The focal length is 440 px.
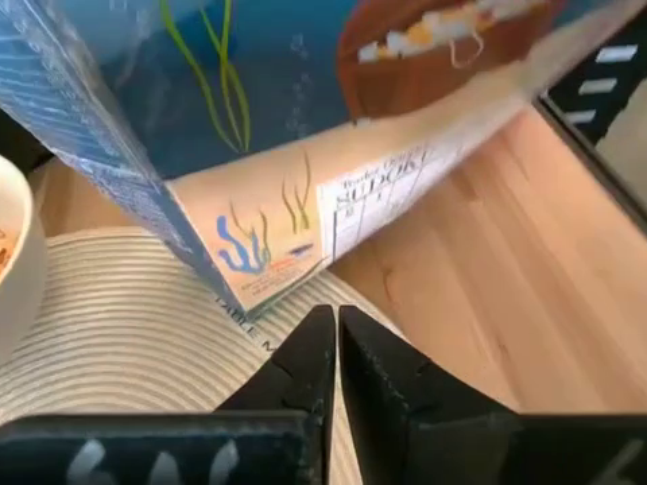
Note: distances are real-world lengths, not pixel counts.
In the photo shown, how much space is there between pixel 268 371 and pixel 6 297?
17.3 cm

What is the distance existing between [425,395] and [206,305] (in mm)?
207

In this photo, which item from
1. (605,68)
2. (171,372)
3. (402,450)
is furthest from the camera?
(605,68)

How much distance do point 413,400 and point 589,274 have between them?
27.1cm

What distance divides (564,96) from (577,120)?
0.05 metres

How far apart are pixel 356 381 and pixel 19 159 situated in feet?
0.98

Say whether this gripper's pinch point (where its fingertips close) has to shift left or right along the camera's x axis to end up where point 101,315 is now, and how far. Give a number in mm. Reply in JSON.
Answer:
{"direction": "left", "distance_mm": 131}

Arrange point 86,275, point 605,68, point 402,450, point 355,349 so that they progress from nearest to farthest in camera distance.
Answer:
point 402,450, point 355,349, point 86,275, point 605,68

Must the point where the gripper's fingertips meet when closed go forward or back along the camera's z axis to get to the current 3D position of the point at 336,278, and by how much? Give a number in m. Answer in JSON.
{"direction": "forward", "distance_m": 0.159}

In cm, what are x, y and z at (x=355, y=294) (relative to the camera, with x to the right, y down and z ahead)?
(1.8, 3.1, 26.3)

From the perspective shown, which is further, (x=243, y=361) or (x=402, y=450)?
(x=243, y=361)

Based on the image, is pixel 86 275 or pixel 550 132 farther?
pixel 550 132

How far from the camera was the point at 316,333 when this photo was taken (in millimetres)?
86

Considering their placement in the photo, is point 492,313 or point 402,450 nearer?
point 402,450

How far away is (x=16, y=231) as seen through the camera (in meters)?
0.23

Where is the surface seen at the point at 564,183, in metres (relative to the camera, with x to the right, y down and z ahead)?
(0.179, -0.044, 0.336)

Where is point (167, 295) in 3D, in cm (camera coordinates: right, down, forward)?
(-9.3, 3.2, 25.4)

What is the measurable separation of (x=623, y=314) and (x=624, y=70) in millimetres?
406

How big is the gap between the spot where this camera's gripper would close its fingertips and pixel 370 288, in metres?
0.16

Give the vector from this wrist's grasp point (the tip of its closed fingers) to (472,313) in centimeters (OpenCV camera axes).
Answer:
(8.4, 2.1, 15.1)

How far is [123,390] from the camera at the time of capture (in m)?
0.22

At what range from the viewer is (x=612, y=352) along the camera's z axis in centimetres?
25.0

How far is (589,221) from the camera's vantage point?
313mm

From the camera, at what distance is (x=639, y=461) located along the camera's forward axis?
3.7 cm

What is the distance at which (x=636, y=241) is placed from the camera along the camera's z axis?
0.996 ft

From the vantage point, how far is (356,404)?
0.280 ft

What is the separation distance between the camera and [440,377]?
0.227 feet
